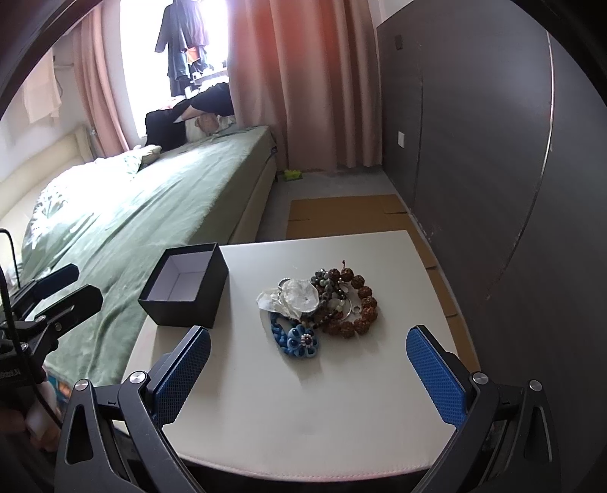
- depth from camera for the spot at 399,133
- Roughly 116.3cm from the viewpoint.
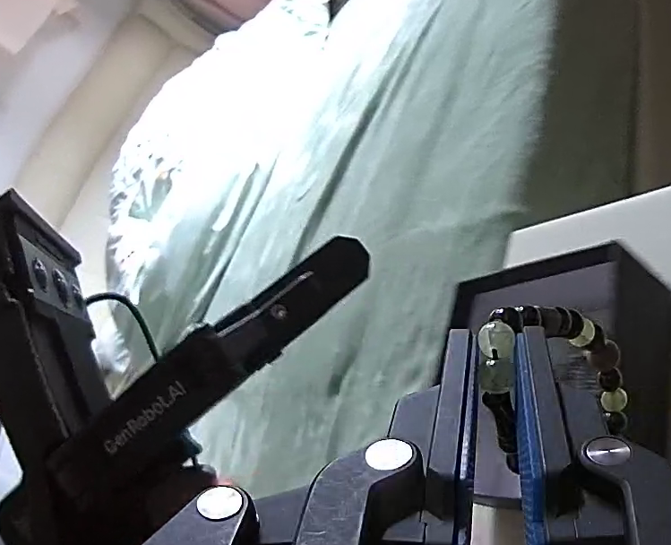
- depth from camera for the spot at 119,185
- Roughly 131.9cm from the viewpoint.
